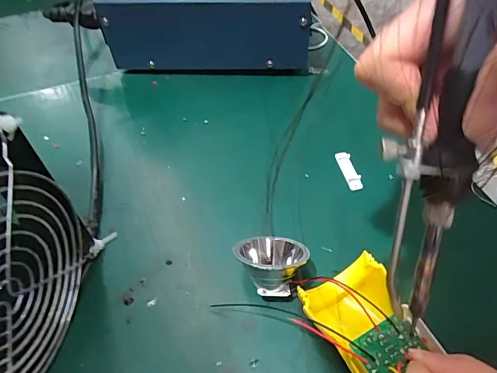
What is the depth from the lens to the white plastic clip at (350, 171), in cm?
30.2
